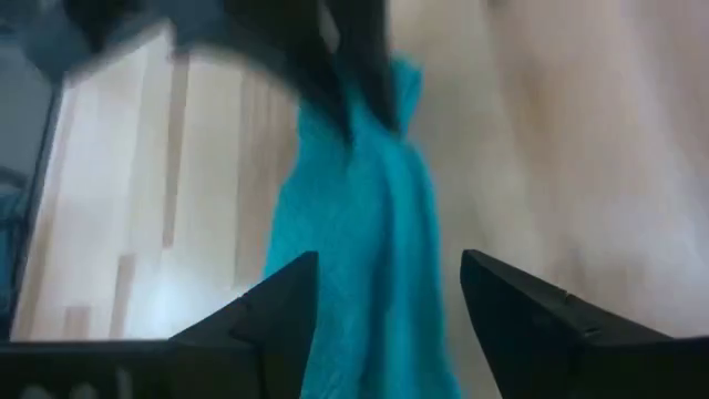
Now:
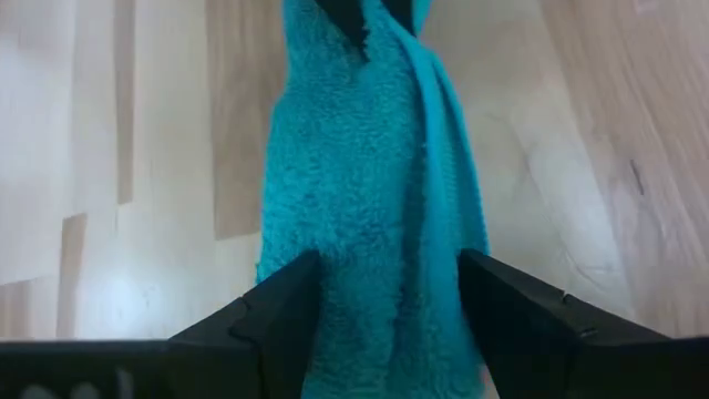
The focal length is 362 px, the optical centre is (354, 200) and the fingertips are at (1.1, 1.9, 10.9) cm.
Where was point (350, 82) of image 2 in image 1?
[340, 172]
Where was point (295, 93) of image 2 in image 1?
[296, 176]
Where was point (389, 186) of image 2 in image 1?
[362, 255]
